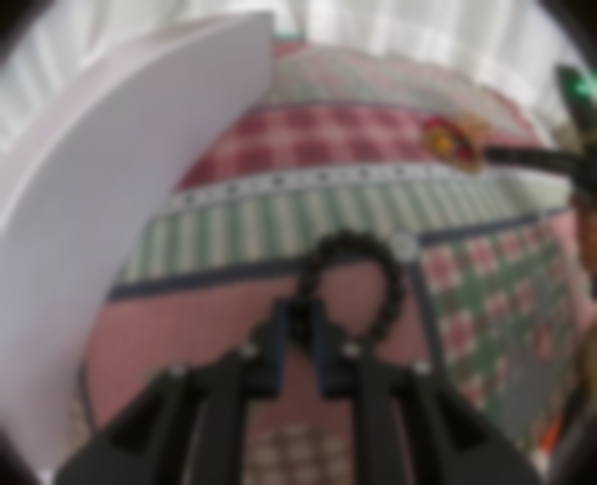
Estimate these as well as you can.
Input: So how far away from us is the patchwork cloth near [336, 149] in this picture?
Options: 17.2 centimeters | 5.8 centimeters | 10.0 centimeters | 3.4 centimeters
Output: 17.2 centimeters
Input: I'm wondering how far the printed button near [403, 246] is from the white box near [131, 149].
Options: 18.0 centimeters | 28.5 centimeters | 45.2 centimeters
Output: 18.0 centimeters
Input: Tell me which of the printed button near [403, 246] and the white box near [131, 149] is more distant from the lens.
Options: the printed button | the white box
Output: the printed button
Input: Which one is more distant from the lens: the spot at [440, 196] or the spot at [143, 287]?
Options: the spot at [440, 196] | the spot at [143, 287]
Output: the spot at [440, 196]
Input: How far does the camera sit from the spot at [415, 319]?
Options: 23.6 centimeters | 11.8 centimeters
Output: 11.8 centimeters
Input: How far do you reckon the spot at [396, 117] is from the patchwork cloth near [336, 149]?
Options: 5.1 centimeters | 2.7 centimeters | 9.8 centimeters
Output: 9.8 centimeters
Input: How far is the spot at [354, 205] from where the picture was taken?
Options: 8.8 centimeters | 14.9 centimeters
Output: 14.9 centimeters
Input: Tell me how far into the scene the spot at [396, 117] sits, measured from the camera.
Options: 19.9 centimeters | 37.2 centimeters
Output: 19.9 centimeters
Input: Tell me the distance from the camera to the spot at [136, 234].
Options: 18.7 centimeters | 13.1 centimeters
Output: 13.1 centimeters
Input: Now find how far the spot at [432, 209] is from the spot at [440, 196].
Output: 2.0 centimeters
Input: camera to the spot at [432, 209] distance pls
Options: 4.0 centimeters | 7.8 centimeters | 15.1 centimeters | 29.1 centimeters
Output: 15.1 centimeters
